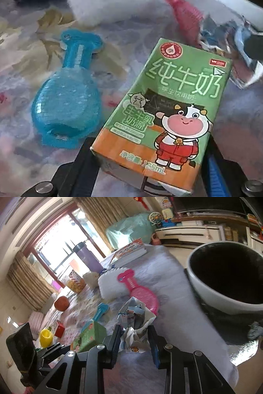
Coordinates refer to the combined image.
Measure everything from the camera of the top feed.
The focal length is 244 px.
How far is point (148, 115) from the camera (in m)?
0.113
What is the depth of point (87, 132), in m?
0.137
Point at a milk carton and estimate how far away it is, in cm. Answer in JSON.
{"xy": [165, 114], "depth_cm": 11.4}
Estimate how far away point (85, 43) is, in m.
0.194
